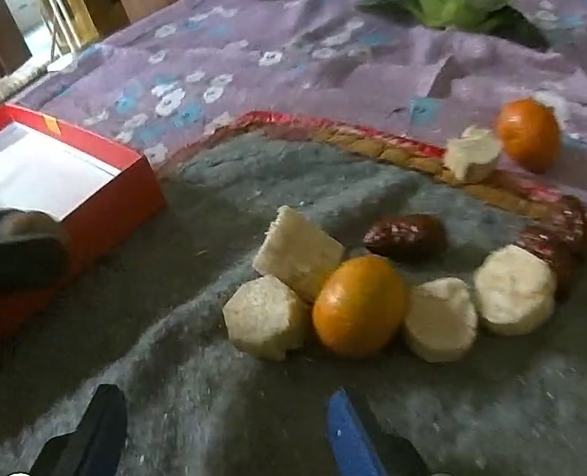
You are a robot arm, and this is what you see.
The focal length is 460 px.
What's the distance to the spot at pixel [212, 223] from the camera position, in m? No need to be exact. Answer in JSON. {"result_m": 0.21}
Depth to the spot at pixel [239, 301], please. I need it in m. No need to be exact. Answer in JSON. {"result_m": 0.15}
How far from the camera would you say the spot at pixel [537, 250] is, in m? No need to be exact. Answer in JSON. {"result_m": 0.15}
What depth would a depth sensor at the camera report for the spot at pixel [202, 195], in m? No need to be exact. Answer in JSON. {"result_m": 0.22}
